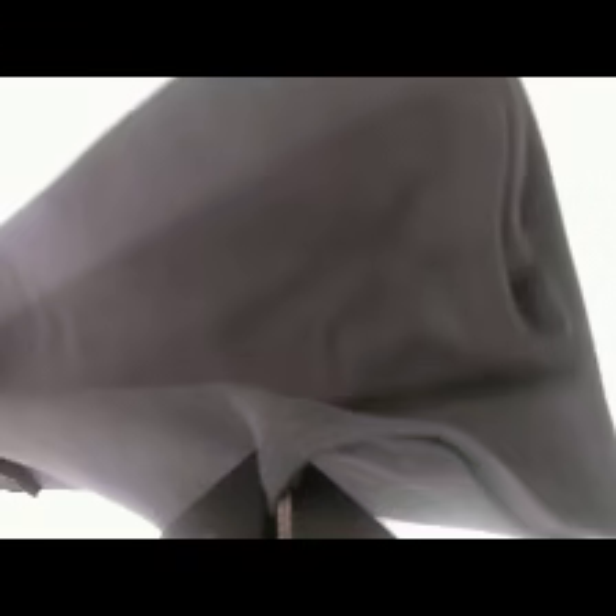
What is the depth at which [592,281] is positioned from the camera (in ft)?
0.623

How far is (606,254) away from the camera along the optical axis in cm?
18.5

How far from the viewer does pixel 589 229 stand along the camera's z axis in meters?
0.185

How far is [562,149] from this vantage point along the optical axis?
0.183 m

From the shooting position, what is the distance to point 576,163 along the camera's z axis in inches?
7.16

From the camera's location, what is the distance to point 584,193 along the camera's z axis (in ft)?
0.601
